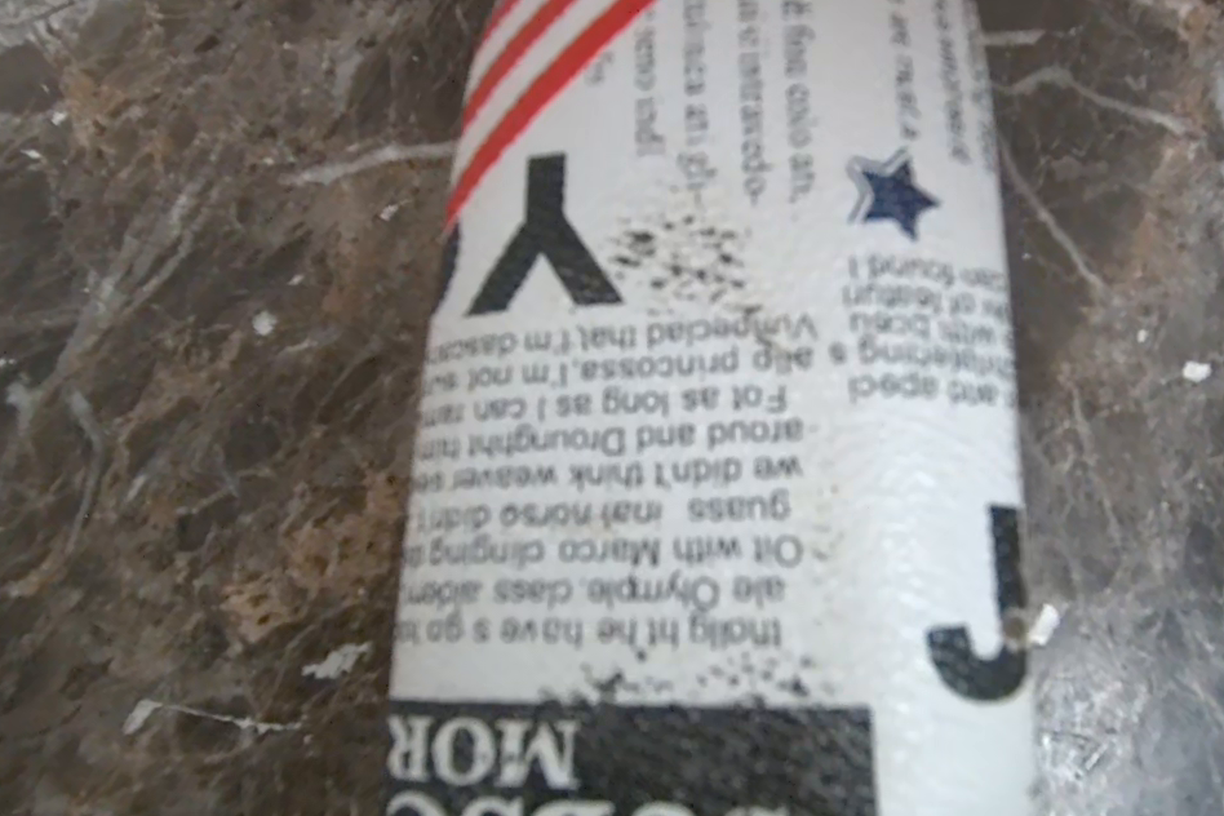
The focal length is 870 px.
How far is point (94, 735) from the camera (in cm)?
13.0
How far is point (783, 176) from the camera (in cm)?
8.3
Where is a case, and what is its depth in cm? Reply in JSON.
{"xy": [717, 479], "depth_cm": 7.5}
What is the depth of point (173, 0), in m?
0.173
